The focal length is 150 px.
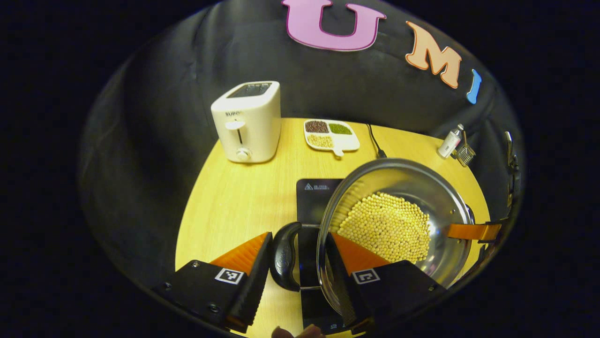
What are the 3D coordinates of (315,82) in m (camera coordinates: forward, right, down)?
(0.372, 0.044, -0.302)

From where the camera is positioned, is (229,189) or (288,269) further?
(229,189)

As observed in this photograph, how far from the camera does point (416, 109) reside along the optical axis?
39.7 centimetres

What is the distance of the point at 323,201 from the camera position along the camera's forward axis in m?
0.235

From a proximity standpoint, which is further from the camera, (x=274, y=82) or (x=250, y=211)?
(x=274, y=82)

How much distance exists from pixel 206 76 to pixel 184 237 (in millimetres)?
491

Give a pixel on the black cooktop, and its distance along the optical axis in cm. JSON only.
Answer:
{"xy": [311, 197], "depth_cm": 23.9}

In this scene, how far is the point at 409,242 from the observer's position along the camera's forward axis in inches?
6.23

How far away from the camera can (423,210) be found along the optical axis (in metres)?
0.190

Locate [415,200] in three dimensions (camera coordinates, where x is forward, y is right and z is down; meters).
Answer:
(0.199, 0.199, 0.056)

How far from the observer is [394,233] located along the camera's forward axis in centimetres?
17.1

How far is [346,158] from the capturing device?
1.214 feet

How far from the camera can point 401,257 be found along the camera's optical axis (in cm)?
14.5

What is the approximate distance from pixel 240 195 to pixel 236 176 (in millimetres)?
56

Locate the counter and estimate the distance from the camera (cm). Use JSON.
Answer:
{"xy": [243, 202], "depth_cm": 27.0}

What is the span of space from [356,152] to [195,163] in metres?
0.570

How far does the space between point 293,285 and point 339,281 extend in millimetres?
44

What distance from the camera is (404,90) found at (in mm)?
341

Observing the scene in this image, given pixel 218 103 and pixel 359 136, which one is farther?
pixel 359 136
